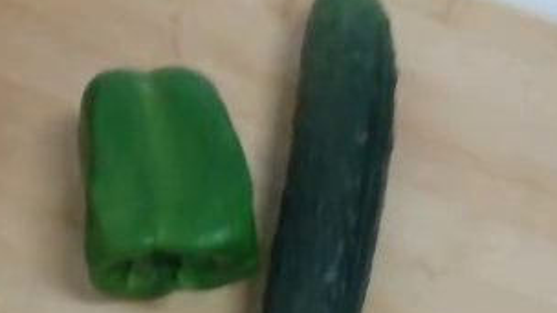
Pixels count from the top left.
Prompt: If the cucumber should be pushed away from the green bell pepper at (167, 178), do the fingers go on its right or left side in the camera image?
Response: left

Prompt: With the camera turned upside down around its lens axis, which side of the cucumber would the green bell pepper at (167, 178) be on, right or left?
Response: right

